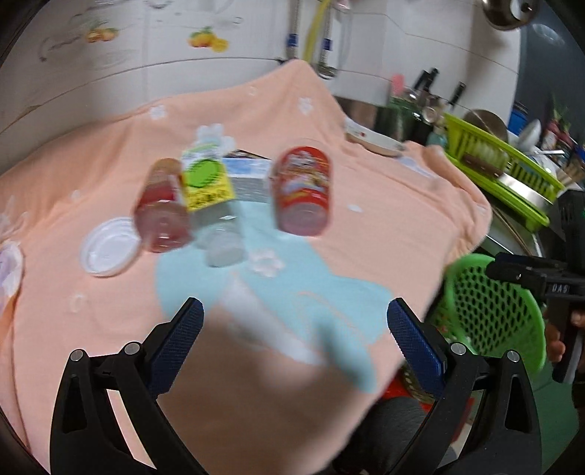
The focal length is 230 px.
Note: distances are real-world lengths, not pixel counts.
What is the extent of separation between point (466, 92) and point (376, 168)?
62.3 cm

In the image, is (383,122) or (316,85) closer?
(316,85)

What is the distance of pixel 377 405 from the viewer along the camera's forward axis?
10.02 inches

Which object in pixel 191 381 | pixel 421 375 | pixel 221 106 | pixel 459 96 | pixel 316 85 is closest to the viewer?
pixel 421 375

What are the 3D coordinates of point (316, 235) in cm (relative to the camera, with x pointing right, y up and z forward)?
(2.9, 0.3, 27.4)

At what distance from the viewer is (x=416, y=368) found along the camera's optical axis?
7.0cm

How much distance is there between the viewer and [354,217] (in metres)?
0.311

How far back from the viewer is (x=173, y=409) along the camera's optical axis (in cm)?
11.3

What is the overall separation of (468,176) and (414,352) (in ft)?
2.028

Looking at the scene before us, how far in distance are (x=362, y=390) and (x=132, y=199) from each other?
15.68 inches

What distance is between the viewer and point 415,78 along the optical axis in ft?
2.113

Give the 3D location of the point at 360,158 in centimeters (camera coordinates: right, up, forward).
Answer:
(15.1, 17.7, 47.6)

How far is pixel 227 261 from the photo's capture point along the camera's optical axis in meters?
0.217

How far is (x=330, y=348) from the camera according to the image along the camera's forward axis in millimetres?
171

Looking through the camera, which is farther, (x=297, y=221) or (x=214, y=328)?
(x=297, y=221)

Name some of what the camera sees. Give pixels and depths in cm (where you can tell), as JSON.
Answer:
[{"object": "small carton", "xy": [247, 178], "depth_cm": 29.7}, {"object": "red cup", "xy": [303, 189], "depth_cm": 24.5}, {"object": "green dish rack", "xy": [505, 170]}, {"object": "white lid", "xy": [108, 246], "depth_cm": 21.6}, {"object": "peach towel", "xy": [386, 226], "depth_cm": 30.2}, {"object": "red crate", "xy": [401, 389], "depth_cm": 36.1}]

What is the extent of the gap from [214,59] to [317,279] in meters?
0.497

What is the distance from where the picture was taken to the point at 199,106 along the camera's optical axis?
15.33 inches
